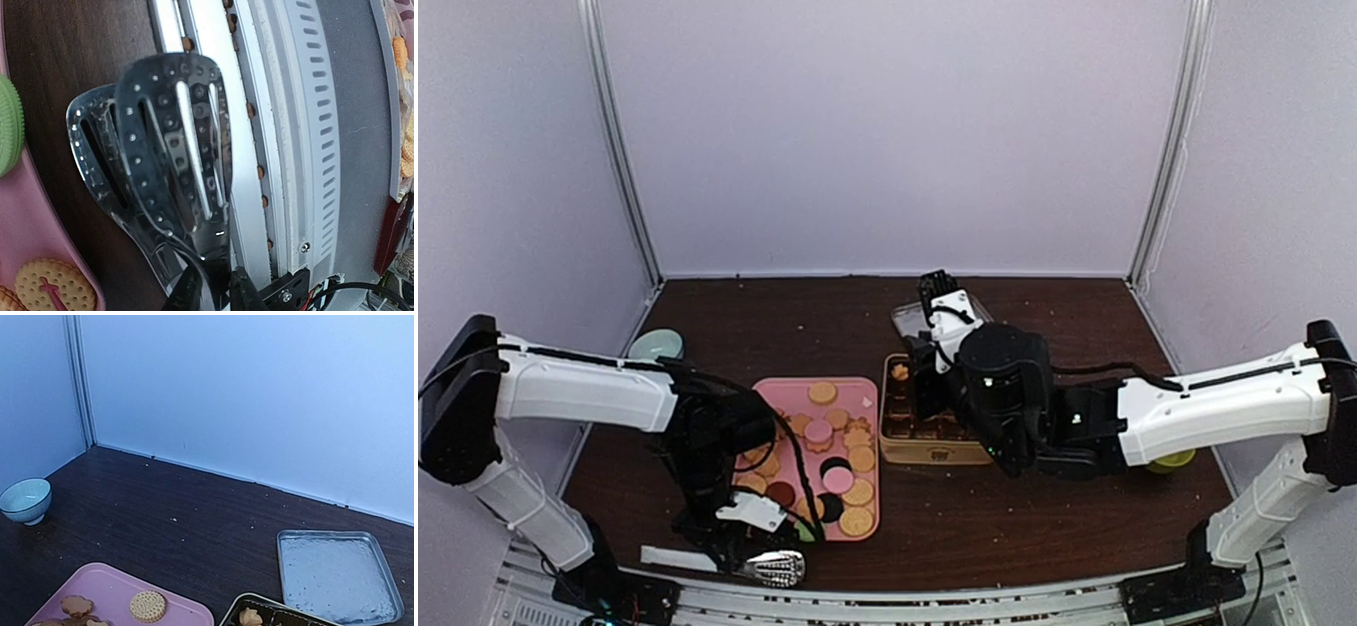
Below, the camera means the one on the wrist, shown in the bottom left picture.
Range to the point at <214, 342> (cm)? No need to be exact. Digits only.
56
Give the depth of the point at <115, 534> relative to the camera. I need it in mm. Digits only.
494
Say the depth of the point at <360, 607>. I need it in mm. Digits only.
360
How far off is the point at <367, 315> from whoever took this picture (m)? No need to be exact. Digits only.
0.42
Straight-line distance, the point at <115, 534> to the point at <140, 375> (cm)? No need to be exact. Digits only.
38
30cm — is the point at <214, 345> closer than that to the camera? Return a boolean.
false
